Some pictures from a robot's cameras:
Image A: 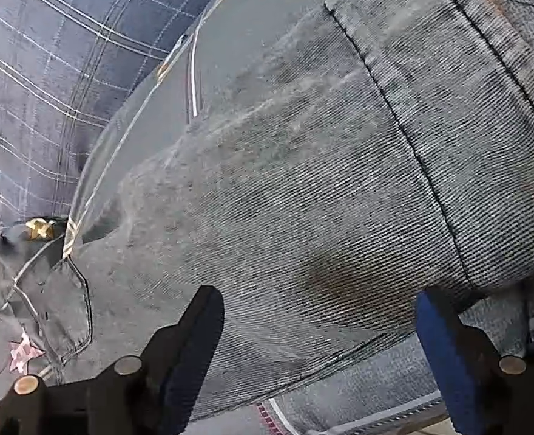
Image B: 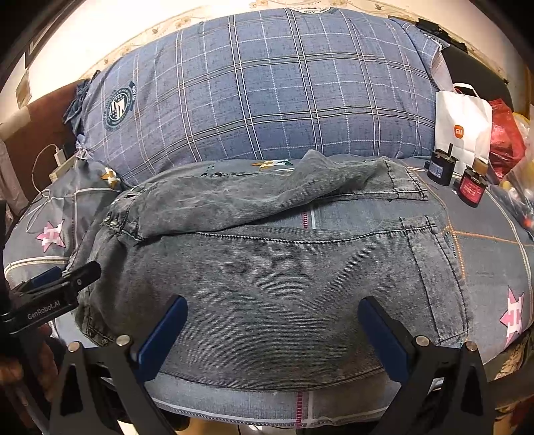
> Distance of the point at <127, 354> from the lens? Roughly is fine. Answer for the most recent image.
Looks like 0.06 m.
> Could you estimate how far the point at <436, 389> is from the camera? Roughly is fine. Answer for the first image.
Estimated at 0.14 m.
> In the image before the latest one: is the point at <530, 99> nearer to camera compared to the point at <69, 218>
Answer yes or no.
yes
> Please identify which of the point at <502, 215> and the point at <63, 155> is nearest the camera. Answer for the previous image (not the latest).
The point at <502, 215> sits closer.
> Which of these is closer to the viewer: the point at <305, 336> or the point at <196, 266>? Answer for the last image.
The point at <305, 336> is nearer.
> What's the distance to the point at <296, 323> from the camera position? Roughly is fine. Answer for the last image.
I'd say 0.18 m.
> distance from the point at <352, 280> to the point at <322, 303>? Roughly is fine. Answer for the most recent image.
Around 0.04 m.
